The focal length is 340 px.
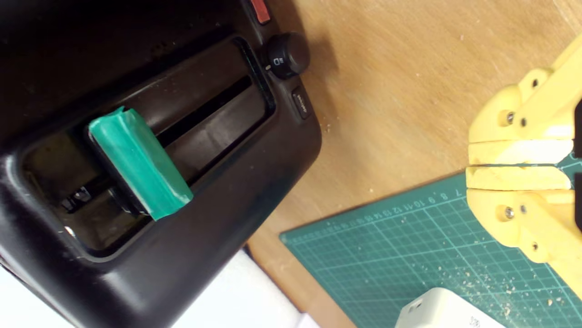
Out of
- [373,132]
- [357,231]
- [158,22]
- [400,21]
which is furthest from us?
[357,231]

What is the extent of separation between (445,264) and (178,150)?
1.131 ft

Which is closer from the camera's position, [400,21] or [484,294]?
[400,21]

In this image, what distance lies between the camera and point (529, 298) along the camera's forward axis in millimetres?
359

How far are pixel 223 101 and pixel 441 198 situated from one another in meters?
0.252

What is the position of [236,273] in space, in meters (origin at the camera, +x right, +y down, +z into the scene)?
(-0.087, 0.194, 0.651)

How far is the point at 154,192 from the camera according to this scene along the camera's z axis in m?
0.188

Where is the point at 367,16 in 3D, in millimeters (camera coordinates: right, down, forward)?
(78, -141, 303)

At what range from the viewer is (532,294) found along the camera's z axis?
0.356 meters

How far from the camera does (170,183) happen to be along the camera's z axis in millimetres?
187

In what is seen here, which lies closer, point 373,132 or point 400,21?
point 400,21

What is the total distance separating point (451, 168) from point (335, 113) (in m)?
0.132

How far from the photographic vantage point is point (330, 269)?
551 millimetres

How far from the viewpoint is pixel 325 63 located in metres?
0.352

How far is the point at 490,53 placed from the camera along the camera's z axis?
265 mm

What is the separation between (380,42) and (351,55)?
3.1 cm

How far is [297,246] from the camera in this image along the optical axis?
57.0 centimetres

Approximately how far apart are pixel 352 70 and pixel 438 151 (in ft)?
0.389

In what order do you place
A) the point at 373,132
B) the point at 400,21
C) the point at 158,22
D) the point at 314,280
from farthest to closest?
the point at 314,280 > the point at 373,132 > the point at 400,21 > the point at 158,22

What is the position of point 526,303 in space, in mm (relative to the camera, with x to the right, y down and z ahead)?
(271, 143, 366)

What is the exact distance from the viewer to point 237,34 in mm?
273

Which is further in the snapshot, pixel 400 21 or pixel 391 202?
pixel 391 202

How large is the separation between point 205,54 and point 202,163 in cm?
8.1
